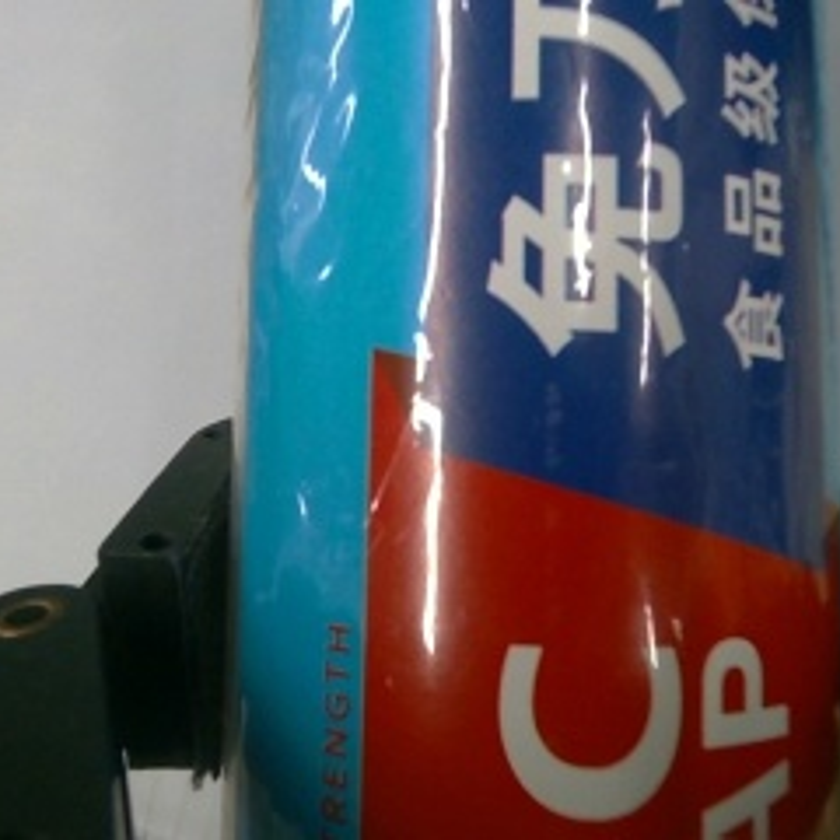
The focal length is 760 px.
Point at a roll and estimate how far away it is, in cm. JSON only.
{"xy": [540, 351], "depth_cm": 6.3}
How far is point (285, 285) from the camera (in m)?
0.070
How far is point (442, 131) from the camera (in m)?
0.065
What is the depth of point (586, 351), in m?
0.063
